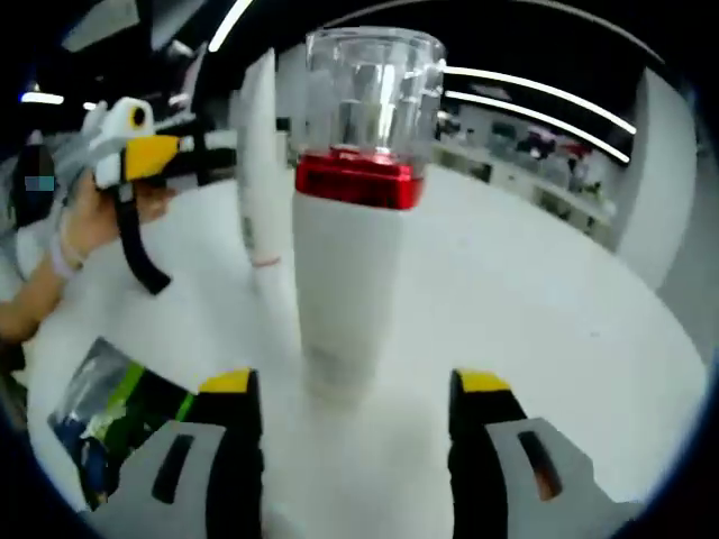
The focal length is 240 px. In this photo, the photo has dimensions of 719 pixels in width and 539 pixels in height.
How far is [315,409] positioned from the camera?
0.122m

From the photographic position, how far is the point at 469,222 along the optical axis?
0.386 meters

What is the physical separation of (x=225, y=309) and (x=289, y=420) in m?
0.109

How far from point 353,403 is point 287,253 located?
0.177 meters

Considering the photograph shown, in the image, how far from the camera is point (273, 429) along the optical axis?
0.107 meters

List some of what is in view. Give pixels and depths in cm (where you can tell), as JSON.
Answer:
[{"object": "white bottle", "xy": [343, 281]}, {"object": "table", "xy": [539, 292], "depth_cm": 23.5}]

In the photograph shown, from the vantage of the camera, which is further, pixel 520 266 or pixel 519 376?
pixel 520 266

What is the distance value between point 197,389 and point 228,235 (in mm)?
211

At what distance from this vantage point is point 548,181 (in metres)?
2.115

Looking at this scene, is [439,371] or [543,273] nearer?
[439,371]

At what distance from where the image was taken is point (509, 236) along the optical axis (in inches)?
14.40

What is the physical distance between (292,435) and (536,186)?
7.666 ft

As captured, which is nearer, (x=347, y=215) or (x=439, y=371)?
(x=347, y=215)

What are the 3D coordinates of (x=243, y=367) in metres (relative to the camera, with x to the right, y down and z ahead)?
(-0.076, 0.066, 0.138)

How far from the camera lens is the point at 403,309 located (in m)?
0.199

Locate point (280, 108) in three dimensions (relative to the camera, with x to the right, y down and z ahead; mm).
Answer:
(-1331, -2821, 3344)

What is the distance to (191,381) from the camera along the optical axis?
0.119m

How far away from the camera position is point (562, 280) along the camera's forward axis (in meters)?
0.266
